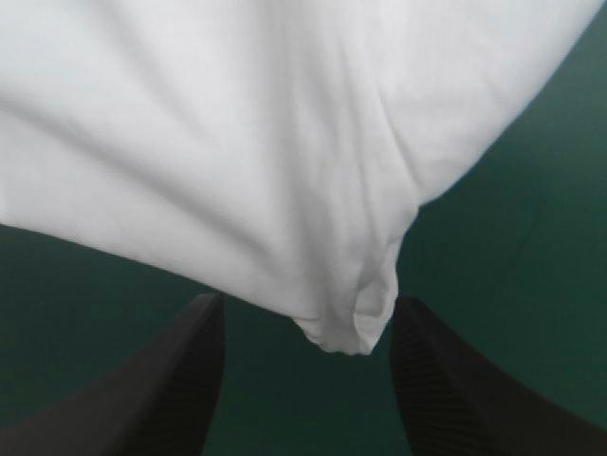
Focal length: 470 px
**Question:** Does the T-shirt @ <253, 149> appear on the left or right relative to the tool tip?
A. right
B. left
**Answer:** B

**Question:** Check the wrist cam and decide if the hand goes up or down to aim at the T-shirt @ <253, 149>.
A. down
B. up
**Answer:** B

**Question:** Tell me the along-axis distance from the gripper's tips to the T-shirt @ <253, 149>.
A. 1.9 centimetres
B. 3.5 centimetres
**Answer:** B

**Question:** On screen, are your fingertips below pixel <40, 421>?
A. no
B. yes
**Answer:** A

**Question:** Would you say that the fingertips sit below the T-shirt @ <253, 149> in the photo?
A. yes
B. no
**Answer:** A

